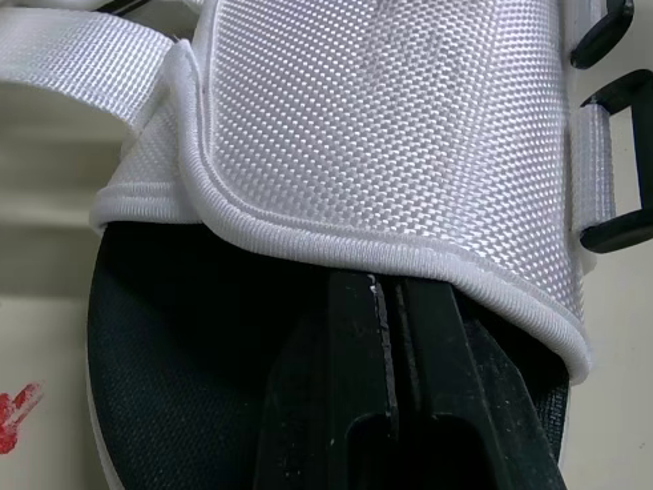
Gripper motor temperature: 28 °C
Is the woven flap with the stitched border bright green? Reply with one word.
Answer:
No
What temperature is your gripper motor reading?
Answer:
My gripper motor is reading 28 °C.
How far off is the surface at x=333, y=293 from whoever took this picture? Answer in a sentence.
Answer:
The camera is 7.2 centimeters from the surface at x=333, y=293.
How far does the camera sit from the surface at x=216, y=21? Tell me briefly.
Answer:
Roughly 11.8 centimeters from the viewpoint.
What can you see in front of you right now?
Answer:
I see a white woven fabric item with straps, black buckles and a black inner side on a pale surface, with my dark gripper at its lower edge and a red mark off to the left.
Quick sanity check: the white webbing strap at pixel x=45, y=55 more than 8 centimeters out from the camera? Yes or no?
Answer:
yes
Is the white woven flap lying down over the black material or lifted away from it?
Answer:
The white flap is lying down over the black material.
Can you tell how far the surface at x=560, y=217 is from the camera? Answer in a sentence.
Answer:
The depth is 9.4 centimeters.
